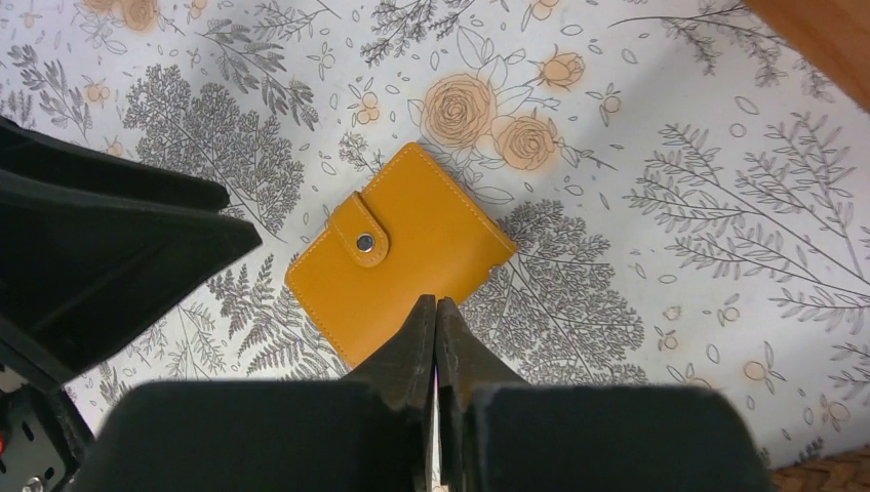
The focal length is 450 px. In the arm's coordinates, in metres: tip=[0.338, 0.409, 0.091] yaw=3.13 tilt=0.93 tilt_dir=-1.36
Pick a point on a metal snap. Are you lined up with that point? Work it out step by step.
Metal snap: at (366, 240)
Going straight down, the gripper lands at: (486, 290)
Offset right in the picture ≈ -0.055 m
Offset up in the picture ≈ 0.026 m
Picture right, in the arm's axes = (cos(yaw), sin(yaw)) = (cos(3.13), sin(3.13)) = (-1.000, 0.012)
Picture up, in the arm's axes = (-sin(yaw), cos(yaw)) = (-0.012, -1.000)
Move = offset right × picture right + offset up × picture up = -0.055 × (-1.000, 0.012) + 0.026 × (-0.012, -1.000) = (0.055, -0.027) m
New position = tip + move = (0.338, 0.409) + (0.055, -0.027) = (0.393, 0.382) m
Length of the move = √(0.055² + (-0.027)²) = 0.061 m
Lined up (within 0.02 m)? 0.061 ≥ 0.02, so no
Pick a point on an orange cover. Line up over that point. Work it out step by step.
Orange cover: at (411, 220)
Going straight down, the gripper lands at: (486, 290)
Offset right in the picture ≈ -0.033 m
Offset up in the picture ≈ 0.036 m
Picture right, in the arm's axes = (cos(yaw), sin(yaw)) = (cos(3.13), sin(3.13)) = (-1.000, 0.012)
Picture up, in the arm's axes = (-sin(yaw), cos(yaw)) = (-0.012, -1.000)
Move = offset right × picture right + offset up × picture up = -0.033 × (-1.000, 0.012) + 0.036 × (-0.012, -1.000) = (0.033, -0.036) m
New position = tip + move = (0.338, 0.409) + (0.033, -0.036) = (0.371, 0.373) m
Length of the move = √(0.033² + (-0.036)²) = 0.049 m
Lined up already (within 0.02 m)? 0.049 ≥ 0.02, so no
